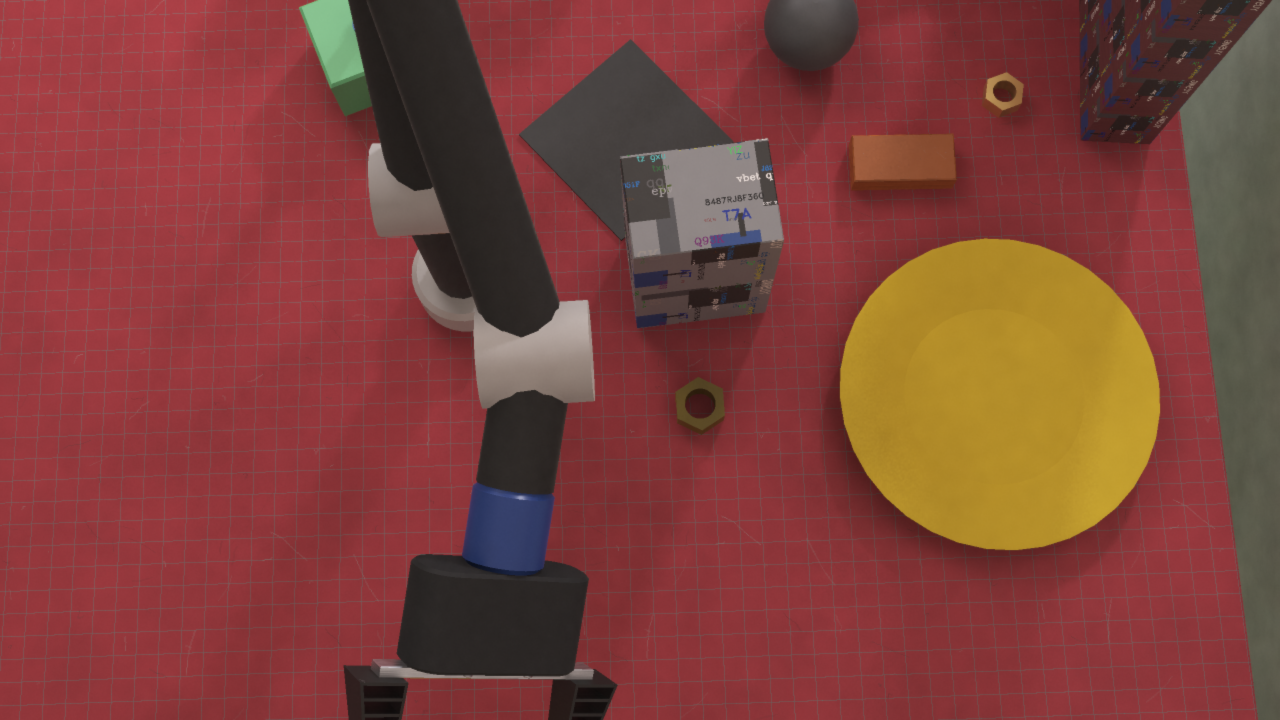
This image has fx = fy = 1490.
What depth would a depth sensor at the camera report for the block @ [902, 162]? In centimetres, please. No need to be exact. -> 104 cm
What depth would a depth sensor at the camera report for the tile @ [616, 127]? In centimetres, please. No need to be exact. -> 107 cm
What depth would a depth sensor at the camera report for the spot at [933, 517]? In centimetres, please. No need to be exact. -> 99 cm
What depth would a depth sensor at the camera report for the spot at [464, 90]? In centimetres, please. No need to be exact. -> 72 cm
